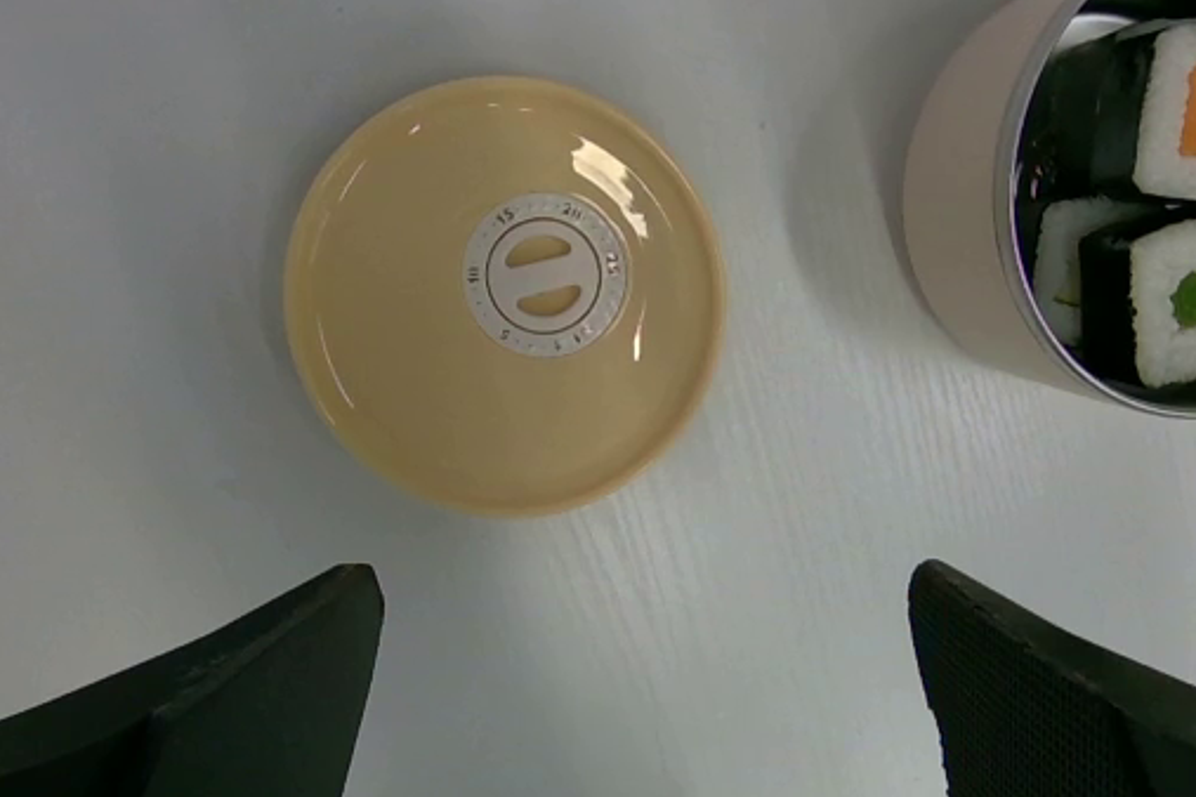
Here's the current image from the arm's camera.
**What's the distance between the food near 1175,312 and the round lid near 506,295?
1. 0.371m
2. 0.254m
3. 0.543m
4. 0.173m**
4

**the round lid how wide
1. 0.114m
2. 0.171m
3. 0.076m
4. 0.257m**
1

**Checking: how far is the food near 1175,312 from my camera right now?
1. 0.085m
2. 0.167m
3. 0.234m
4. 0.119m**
3

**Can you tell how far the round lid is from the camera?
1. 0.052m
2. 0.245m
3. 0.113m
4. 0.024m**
2

